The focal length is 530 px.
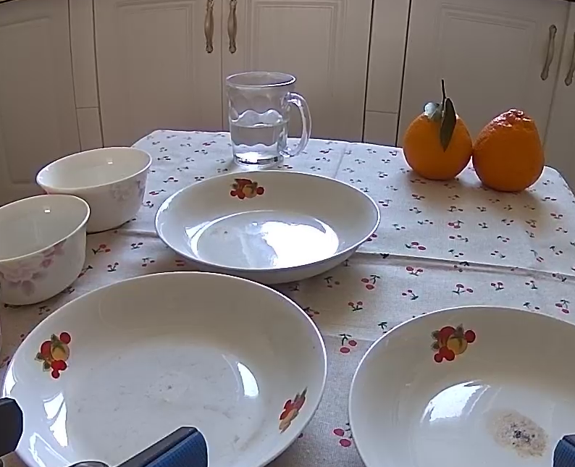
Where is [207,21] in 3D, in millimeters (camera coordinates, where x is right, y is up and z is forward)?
(-216, 537, 1288)

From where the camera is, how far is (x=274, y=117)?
59.1 centimetres

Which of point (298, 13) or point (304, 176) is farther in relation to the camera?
point (298, 13)

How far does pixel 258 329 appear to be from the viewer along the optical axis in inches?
12.67

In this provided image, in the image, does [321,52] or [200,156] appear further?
[321,52]

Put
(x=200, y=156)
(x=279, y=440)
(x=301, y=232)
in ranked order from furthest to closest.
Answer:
1. (x=200, y=156)
2. (x=301, y=232)
3. (x=279, y=440)

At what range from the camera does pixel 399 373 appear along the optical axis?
11.17 inches

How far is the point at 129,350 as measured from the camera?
12.68 inches

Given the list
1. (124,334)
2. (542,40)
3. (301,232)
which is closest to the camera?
(124,334)

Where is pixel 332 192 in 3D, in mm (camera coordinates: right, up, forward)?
(40, 37, 485)

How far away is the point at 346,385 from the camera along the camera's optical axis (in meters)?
0.302

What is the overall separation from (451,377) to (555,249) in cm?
23.2

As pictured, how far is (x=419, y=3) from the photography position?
1.170 metres

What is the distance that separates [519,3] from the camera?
3.645 ft

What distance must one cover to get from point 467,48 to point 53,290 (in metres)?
1.118

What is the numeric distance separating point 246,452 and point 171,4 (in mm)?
1277

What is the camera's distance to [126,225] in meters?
0.489

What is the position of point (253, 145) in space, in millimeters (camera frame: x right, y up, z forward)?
(-39, 100, 606)

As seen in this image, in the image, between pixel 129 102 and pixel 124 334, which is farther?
pixel 129 102

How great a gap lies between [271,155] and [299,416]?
16.17 inches

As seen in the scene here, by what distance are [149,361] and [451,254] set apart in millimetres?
264

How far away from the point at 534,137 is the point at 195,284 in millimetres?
402

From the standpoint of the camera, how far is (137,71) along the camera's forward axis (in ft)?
4.530
